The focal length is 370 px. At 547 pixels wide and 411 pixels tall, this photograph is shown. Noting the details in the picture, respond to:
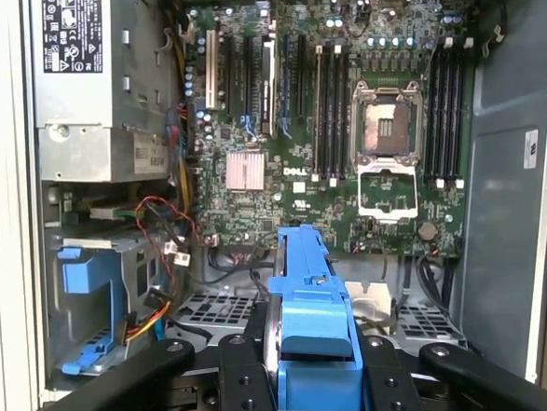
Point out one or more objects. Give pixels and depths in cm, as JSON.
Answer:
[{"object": "blue bracket", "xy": [312, 339], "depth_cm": 10.1}]

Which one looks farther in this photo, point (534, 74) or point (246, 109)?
point (246, 109)

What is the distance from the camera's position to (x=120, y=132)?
31.2cm

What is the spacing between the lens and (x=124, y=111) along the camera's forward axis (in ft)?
1.030

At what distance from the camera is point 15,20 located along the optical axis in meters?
0.290

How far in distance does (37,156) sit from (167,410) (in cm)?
28.1

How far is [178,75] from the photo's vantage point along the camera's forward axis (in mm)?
433

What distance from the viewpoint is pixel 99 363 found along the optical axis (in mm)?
337

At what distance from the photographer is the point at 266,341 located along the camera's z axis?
0.114m

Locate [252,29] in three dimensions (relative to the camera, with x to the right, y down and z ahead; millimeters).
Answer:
(-24, -203, 424)

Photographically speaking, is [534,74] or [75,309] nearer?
[534,74]

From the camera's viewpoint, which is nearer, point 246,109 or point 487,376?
point 487,376

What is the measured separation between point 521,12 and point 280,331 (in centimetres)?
37.0

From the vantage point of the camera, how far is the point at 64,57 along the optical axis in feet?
0.961

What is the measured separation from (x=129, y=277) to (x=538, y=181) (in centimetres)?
35.3

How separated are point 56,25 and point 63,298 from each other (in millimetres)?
238

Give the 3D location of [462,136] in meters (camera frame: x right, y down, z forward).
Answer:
(0.213, -0.078, 0.415)

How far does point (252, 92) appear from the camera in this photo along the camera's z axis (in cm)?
42.8
